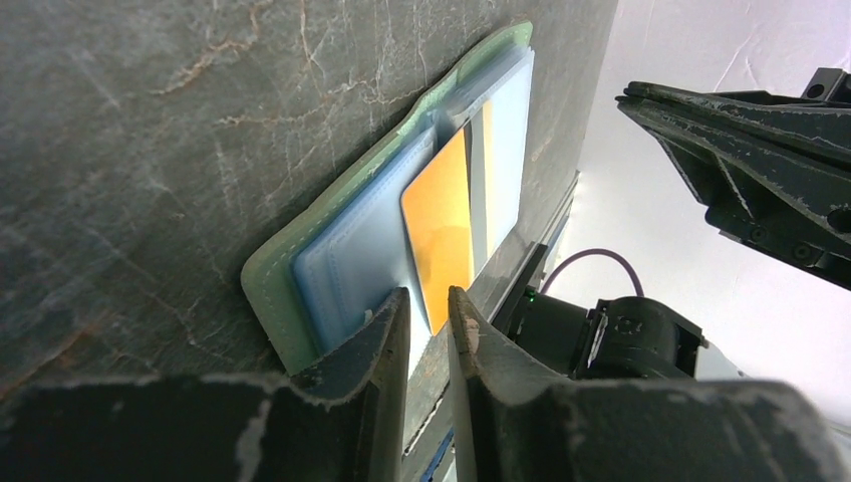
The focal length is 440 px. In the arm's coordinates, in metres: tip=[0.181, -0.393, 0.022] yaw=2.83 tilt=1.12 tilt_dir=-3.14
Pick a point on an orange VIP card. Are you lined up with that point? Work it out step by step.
Orange VIP card: pixel (436, 196)
Where the gripper would land if lowered straight down: (388, 284)
Error right in the image ≈ 0.015 m
Error up in the image ≈ 0.030 m
Image right, in the arm's axes = (cos(yaw), sin(yaw)) = (cos(2.83), sin(2.83)) = (-0.952, 0.307)
Image up, in the arm's axes = (-sin(yaw), cos(yaw)) = (-0.307, -0.952)
Move = error right * image right + error up * image up = 0.015 * (-0.952, 0.307) + 0.030 * (-0.307, -0.952) = (-0.023, -0.024) m
New position = tip + move = (0.181, -0.393) + (-0.023, -0.024) = (0.158, -0.417) m
Length of the move = sqrt((-0.023)^2 + (-0.024)^2) = 0.033 m
Lined up (within 0.02 m)? 0.033 >= 0.02, so no
